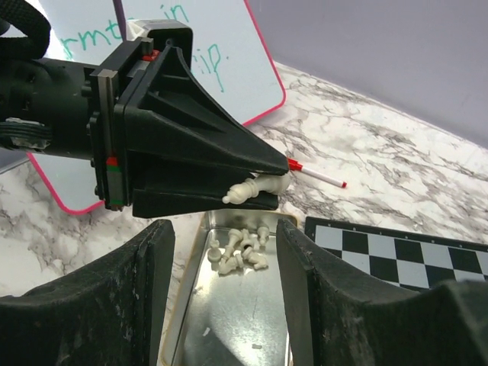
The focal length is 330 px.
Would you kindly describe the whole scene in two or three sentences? A black robotic gripper is holding a small whitish piece above a grey tray that contains several similar pieces. A black and white checkered board lies to the right on a pale, marbled surface. Behind the gripper is a white board with a pink edge and green handwriting, and a thin red and white stick lies nearby.
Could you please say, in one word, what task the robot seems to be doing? Sorting
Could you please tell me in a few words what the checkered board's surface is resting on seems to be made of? Marble or a marble-look material
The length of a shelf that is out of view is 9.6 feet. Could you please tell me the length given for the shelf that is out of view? 9.6 feet
Distance between end-effector fingertips and the shallow rectangular metal tin at (234,328)? About 24.2 centimetres straight-line.
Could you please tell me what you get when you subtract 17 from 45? Subtracting 17 from 45 gives 28.
